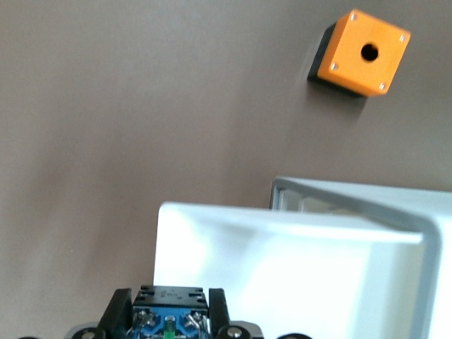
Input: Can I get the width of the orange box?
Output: Roughly 3.8 inches
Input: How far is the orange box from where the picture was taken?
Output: Roughly 14.8 inches
